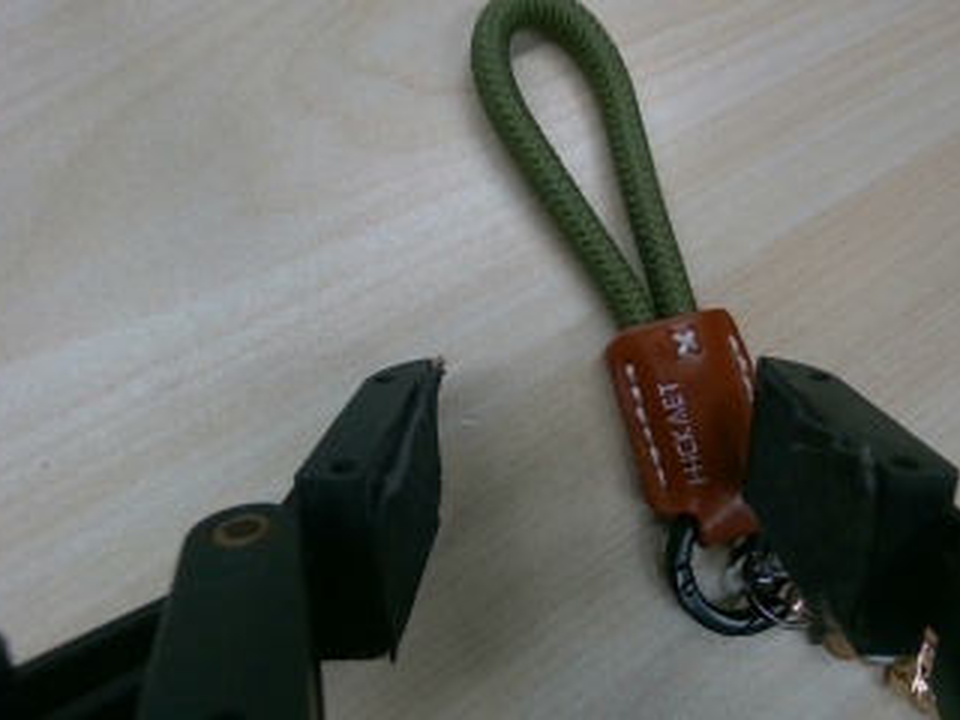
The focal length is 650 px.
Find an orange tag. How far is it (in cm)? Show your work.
Location: (679, 367)
Edges: (666, 318), (729, 537)
Size in the image = sqrt((729 - 666)^2 + (537 - 318)^2) = 228 px
Actual size: about 3.9 cm
Depth = focal length * actual size / size in the image = 650 * 3.9 / 228 = 11.1 cm
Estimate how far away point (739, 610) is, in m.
0.12
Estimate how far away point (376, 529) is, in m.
0.07
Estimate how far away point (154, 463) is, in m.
0.11
